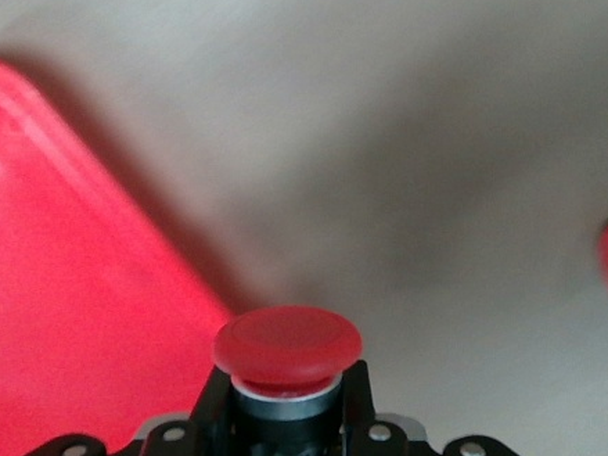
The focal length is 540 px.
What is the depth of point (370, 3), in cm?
23.9
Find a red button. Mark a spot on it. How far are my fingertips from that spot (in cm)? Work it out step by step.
Where the fingertips would meet: at (289, 390), depth ~ 16.4 cm
Red button: at (290, 347), depth ~ 13.0 cm
Ahead = object depth - fingertip depth = 13.0 - 16.4 = -3.4 cm
Right of the fingertips ~ 0.2 cm
Down from the fingertips ~ -2.4 cm
Straight-line distance = sqrt(ahead**2 + right**2 + down**2) = sqrt((-3.4)**2 + 0.2**2 + (-2.4)**2) = 4.2 cm
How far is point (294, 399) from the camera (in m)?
0.12
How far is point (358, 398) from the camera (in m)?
0.14
